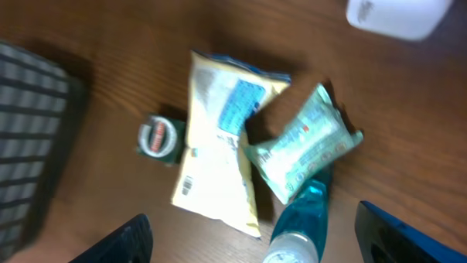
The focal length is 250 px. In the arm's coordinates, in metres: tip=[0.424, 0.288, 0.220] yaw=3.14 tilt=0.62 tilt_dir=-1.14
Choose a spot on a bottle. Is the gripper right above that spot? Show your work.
Bottle: pixel (292, 258)
Going straight down, the gripper lands at: (297, 191)
Gap right in the picture ≈ 0.011 m
Gap up in the picture ≈ -0.027 m
Picture right, in the arm's axes = (cos(yaw), sin(yaw)) = (cos(3.14), sin(3.14)) = (-1.000, 0.002)
Picture up, in the arm's axes = (-sin(yaw), cos(yaw)) = (-0.002, -1.000)
Move = gap right · picture right + gap up · picture up = 0.011 · (-1.000, 0.002) + (-0.027) · (-0.002, -1.000) = (-0.011, 0.027) m
Goal = tip + move = (0.424, 0.288) + (-0.011, 0.027) = (0.413, 0.315) m
Distance to move = √((-0.011)² + 0.027²) = 0.029 m
Lined up (within 0.02 m)? 0.029 ≥ 0.02, so no
